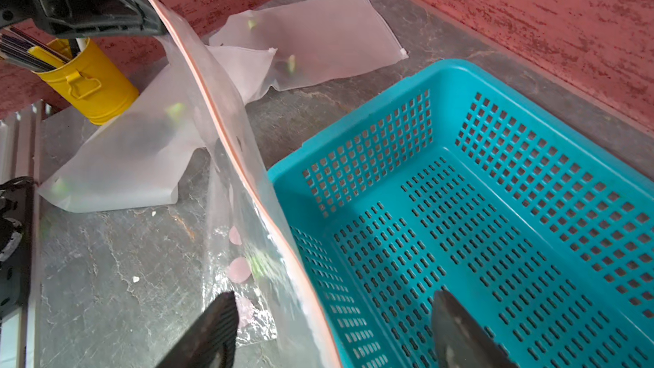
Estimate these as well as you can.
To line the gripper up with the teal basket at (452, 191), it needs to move 0.14 metres to the right.
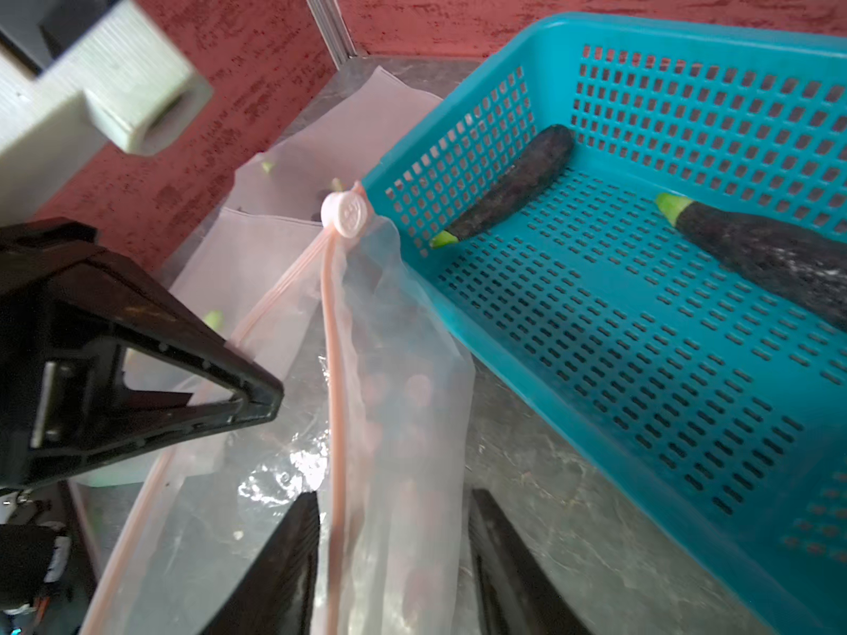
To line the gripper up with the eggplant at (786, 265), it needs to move 0.24 metres to the right.
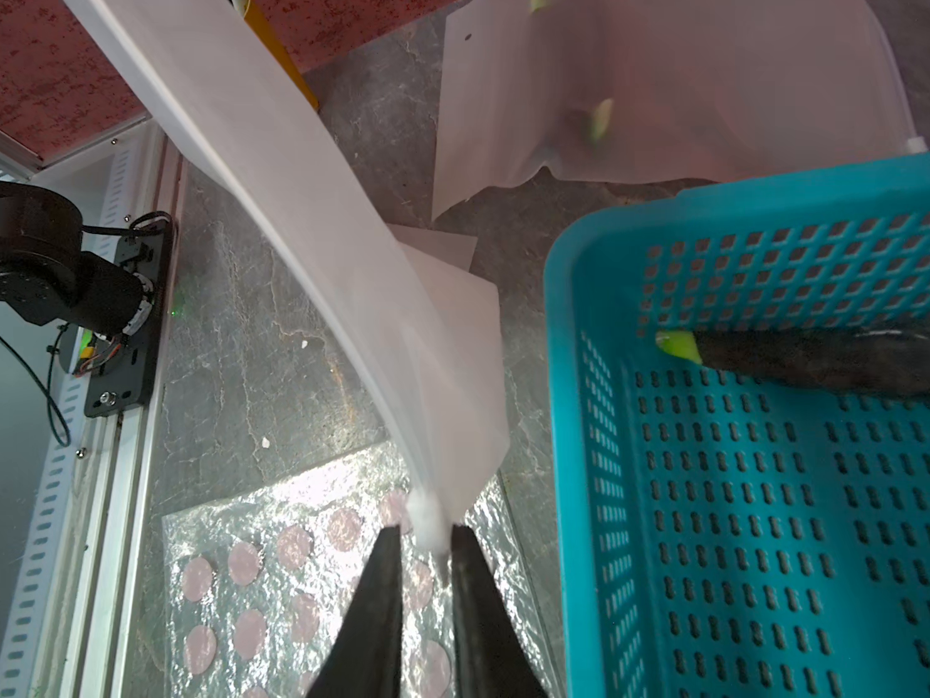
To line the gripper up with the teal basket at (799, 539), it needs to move 0.19 metres to the right.
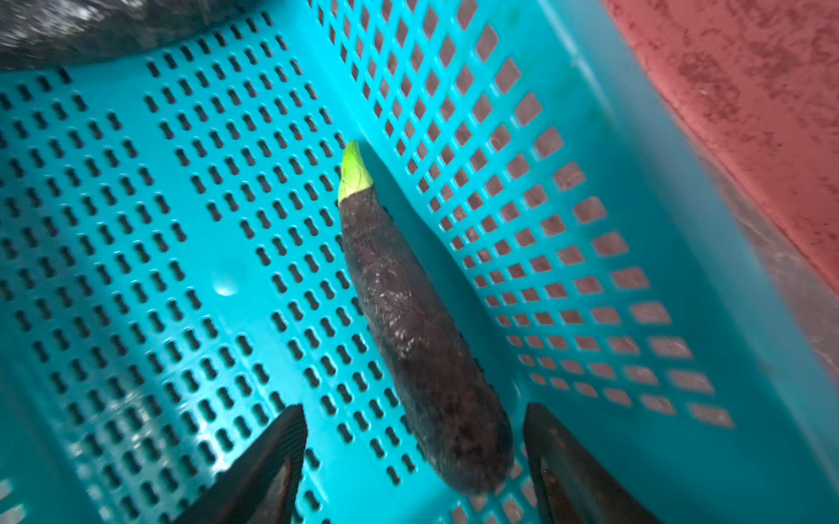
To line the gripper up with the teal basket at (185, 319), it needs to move 0.11 metres to the left.
